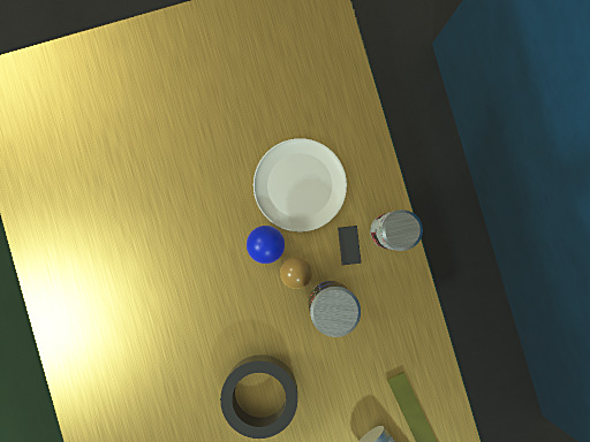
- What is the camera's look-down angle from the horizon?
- 89 degrees
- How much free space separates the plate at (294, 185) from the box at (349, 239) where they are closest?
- 1.5 cm
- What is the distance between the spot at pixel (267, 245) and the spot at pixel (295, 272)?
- 5.5 cm
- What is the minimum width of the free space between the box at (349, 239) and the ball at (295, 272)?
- 4.5 cm
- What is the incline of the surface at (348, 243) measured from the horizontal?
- 0 degrees
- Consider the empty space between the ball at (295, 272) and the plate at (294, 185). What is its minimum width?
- 3.7 cm
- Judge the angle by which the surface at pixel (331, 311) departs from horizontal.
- 0 degrees
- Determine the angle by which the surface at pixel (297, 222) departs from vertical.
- 70 degrees
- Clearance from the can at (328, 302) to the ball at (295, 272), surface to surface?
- 1.2 cm
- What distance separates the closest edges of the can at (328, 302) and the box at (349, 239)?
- 2.5 cm
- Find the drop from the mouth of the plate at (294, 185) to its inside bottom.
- 0.9 cm
